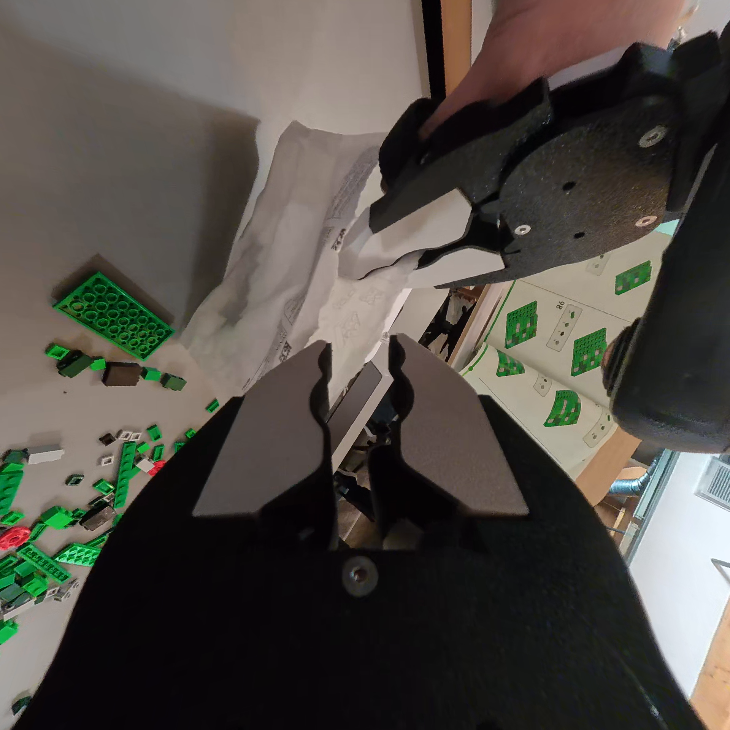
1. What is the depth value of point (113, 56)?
15.9 cm
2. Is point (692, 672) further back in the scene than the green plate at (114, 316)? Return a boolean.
True
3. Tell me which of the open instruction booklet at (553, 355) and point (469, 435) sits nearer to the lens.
Point (469, 435)
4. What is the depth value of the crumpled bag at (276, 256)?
20.0 cm
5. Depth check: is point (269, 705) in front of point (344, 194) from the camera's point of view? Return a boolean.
True
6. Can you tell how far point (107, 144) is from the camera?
17.1 cm
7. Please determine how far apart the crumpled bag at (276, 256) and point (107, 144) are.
10.5 cm
